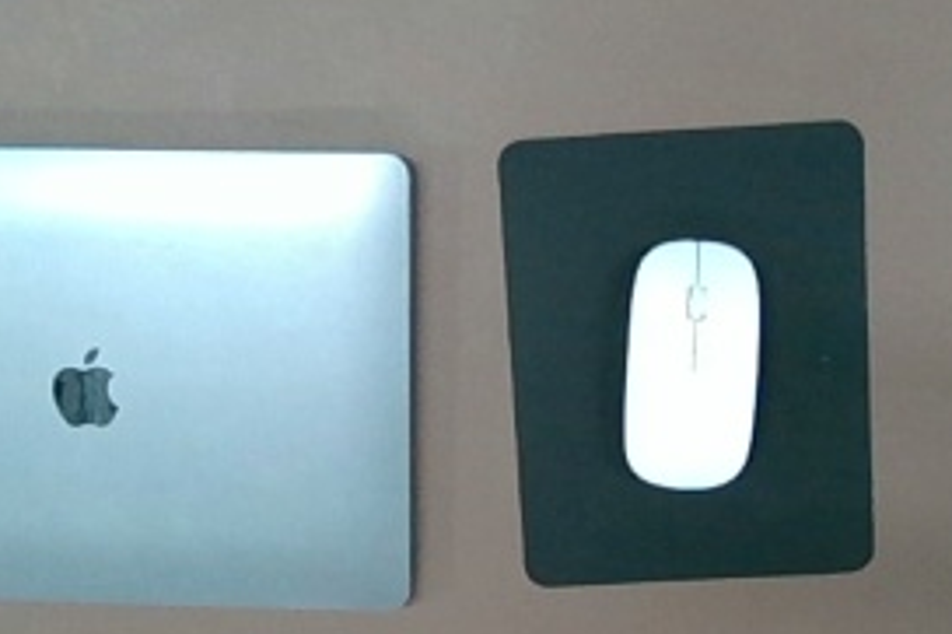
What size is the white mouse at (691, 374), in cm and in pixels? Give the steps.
Real size: about 11.2 cm
Opposite edges: (691, 239), (691, 488)
Apparent size = 488 - 239 = 249 px
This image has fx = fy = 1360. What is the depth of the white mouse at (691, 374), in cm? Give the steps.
Distance from the camera = focal length * real size / apparent size = 1360 * 11.2 / 249 = 61.2 cm
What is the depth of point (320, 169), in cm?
60.9
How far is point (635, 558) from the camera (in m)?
0.643
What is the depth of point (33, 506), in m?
0.638
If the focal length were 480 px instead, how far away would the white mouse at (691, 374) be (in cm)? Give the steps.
Distance from the camera = focal length * real size / apparent size = 480 * 11.2 / 249 = 21.6 cm
